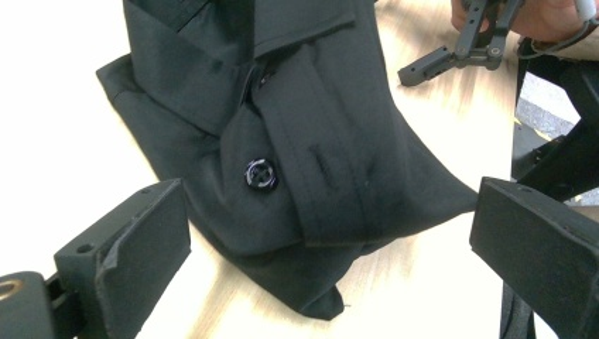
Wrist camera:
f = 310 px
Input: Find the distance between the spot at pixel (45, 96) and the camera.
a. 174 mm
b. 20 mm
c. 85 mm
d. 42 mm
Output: a
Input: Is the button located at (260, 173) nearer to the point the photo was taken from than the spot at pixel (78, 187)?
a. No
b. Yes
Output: b
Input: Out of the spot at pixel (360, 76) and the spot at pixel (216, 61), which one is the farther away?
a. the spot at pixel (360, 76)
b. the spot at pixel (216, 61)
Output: b
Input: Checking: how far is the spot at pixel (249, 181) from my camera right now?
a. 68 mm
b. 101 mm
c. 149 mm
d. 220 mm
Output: b
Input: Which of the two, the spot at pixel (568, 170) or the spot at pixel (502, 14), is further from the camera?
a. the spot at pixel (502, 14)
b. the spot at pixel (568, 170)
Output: b
